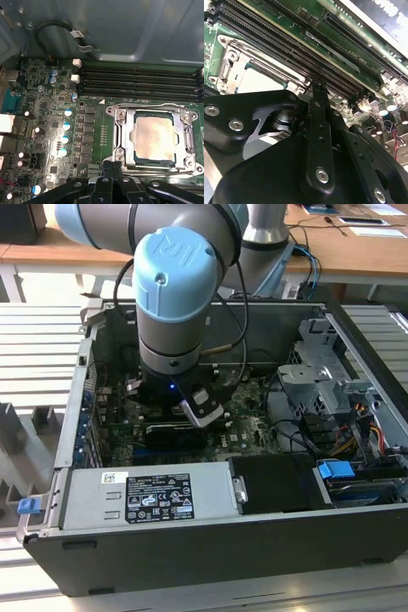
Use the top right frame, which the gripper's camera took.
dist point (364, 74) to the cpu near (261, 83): 9.4 cm
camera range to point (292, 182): 6.2 cm
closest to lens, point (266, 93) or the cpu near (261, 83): point (266, 93)
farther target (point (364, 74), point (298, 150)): point (364, 74)
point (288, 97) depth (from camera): 10.9 cm
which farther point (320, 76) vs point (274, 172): point (320, 76)
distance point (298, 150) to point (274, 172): 1.8 cm
